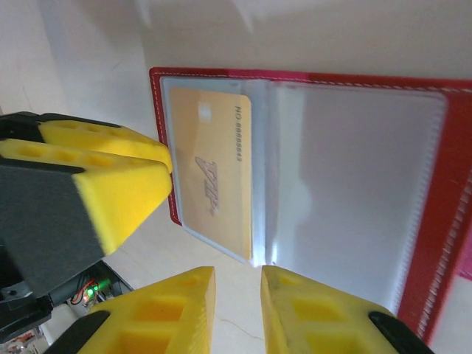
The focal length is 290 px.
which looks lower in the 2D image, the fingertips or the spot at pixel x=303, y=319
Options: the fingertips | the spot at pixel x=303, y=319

the spot at pixel x=303, y=319

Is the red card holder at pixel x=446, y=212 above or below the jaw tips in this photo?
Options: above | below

above

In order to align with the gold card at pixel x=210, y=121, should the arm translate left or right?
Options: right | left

left

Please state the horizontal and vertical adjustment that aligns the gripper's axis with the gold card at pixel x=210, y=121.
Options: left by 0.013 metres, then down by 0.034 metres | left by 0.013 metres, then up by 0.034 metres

left by 0.013 metres, then up by 0.034 metres

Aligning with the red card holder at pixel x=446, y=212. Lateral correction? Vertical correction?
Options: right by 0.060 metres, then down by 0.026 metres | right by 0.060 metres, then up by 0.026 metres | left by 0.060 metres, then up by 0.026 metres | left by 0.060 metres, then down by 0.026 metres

right by 0.060 metres, then up by 0.026 metres

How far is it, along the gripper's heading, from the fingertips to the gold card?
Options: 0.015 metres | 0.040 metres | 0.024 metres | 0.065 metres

0.065 metres

